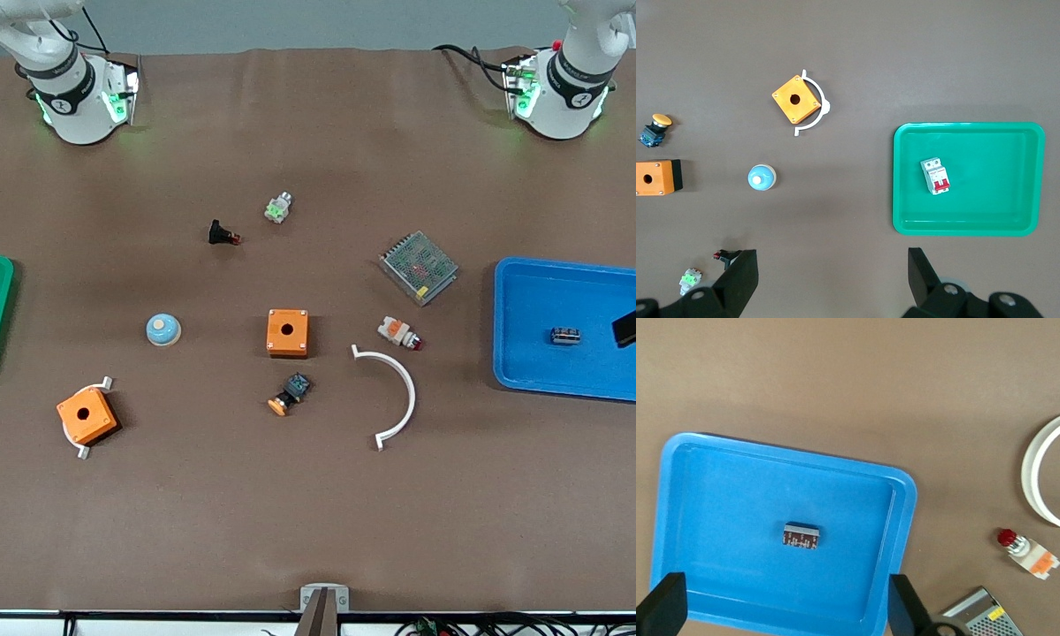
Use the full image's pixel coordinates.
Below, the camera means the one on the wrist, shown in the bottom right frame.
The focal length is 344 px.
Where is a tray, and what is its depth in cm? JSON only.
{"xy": [710, 514], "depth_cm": 48.3}
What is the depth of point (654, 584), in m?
0.47
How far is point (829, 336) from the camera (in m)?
0.44
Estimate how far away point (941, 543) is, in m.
0.48
